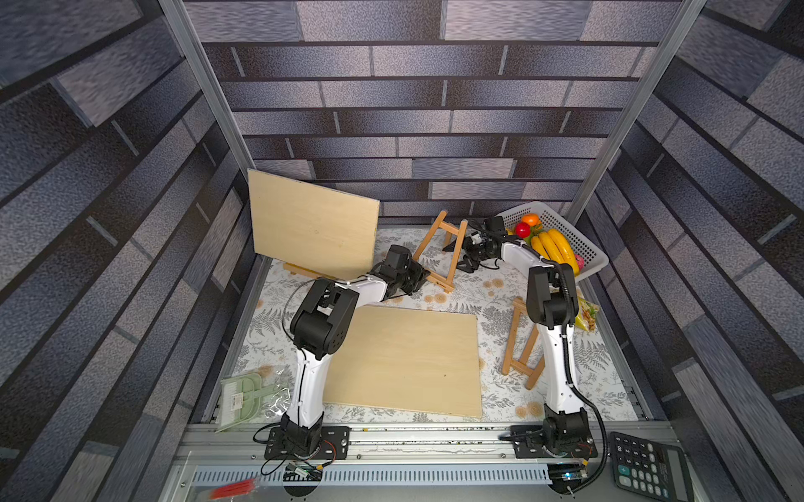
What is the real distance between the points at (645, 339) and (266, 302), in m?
1.165
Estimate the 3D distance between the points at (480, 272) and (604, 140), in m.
0.587
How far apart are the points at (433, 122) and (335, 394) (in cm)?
88.7
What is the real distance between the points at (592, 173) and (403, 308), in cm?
80.2
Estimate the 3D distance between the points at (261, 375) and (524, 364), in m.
0.748
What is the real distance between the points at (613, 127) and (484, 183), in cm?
41.8
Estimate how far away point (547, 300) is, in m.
0.658
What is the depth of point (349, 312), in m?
0.576
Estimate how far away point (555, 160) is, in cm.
105.0
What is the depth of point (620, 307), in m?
0.960
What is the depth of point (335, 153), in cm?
102.4
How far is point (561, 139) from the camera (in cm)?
99.3
